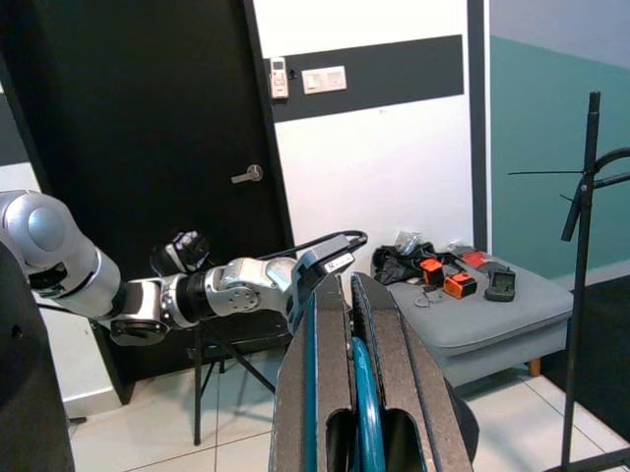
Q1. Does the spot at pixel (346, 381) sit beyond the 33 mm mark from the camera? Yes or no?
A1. yes

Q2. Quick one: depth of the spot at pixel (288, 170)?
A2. roughly 1287 mm

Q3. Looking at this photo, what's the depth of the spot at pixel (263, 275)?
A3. roughly 434 mm

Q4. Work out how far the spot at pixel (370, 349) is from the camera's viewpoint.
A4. roughly 79 mm

